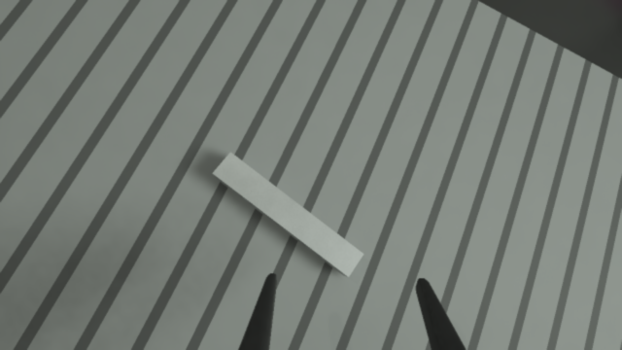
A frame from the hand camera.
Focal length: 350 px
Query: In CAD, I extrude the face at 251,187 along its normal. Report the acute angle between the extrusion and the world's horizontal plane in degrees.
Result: 90
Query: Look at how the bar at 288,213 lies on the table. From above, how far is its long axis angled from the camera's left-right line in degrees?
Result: 36
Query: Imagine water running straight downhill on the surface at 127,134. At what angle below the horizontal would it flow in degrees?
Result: 0
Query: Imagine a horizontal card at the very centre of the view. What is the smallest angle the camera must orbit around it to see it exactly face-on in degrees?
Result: 15
